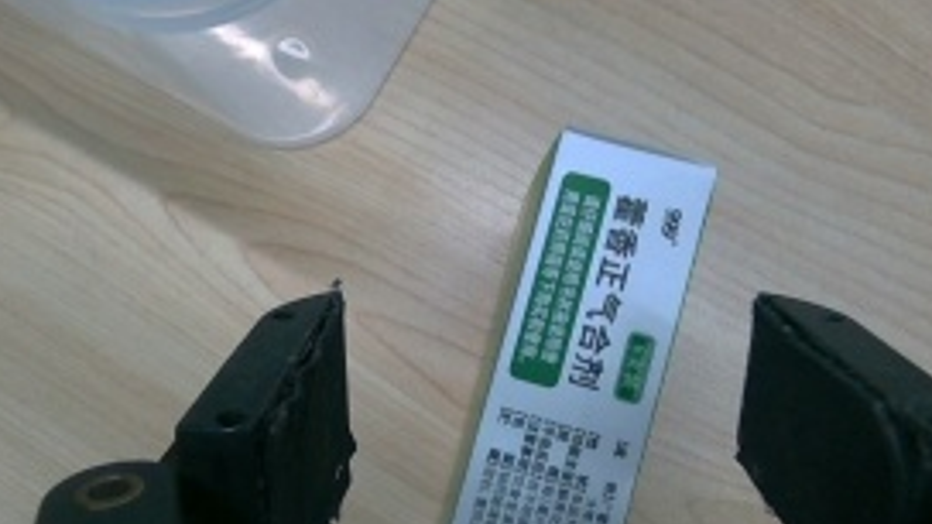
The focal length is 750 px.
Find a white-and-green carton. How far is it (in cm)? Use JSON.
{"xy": [587, 402], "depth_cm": 12.1}
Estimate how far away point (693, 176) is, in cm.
12.5
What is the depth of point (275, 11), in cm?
22.4
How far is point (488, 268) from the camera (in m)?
0.22
